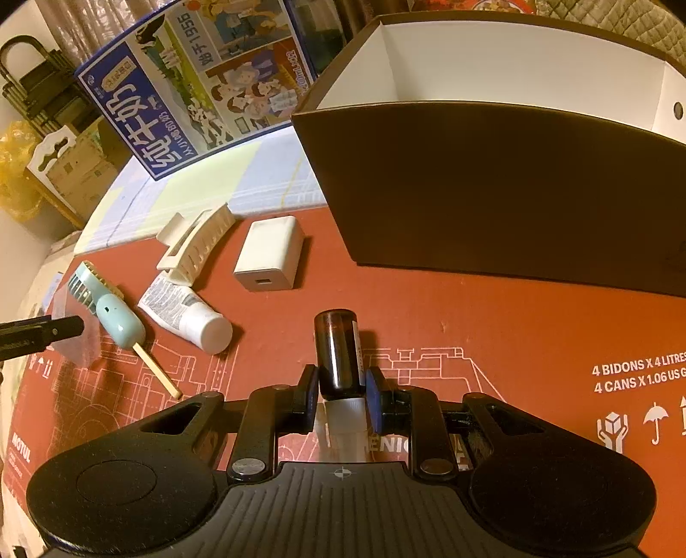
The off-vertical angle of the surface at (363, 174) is 2°.
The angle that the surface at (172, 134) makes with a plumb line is 1°.
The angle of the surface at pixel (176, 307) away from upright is 69°.
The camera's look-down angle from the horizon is 53°.
